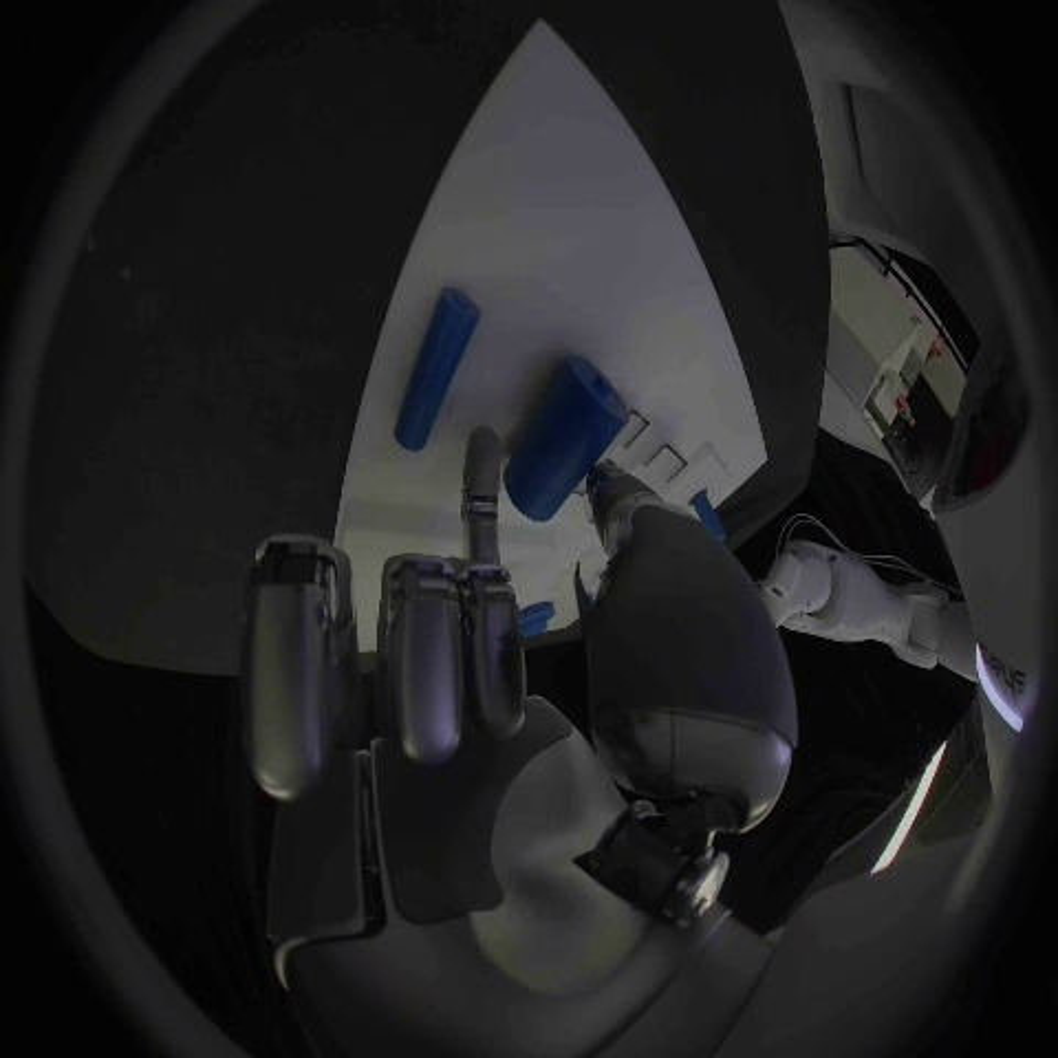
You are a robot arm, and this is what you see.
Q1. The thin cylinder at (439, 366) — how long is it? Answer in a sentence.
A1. At its longest, the thin cylinder at (439, 366) measures roughly 5.2 cm.

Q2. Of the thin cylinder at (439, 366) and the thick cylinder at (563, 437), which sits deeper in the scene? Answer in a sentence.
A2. Of the pair the thin cylinder at (439, 366) and the thick cylinder at (563, 437), the one farther out is the thick cylinder.

